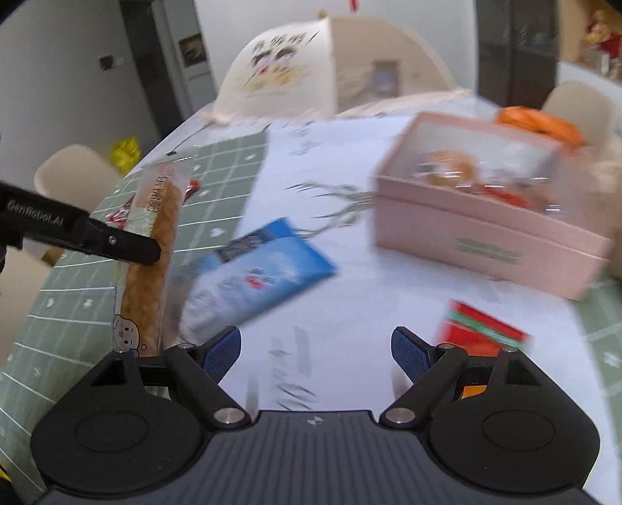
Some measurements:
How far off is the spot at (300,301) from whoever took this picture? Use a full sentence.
Measured from the camera, the spot at (300,301) is 21.8 cm away.
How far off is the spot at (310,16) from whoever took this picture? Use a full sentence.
Measured from the camera, the spot at (310,16) is 130.5 cm away.
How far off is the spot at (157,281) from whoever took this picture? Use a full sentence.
Measured from the camera, the spot at (157,281) is 19.5 cm away.
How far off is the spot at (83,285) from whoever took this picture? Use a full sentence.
Measured from the camera, the spot at (83,285) is 27.8 cm away.
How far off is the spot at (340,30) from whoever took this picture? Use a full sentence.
Measured from the camera, the spot at (340,30) is 53.2 cm away.
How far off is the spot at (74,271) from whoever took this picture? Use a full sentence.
Measured from the camera, the spot at (74,271) is 30.5 cm away.
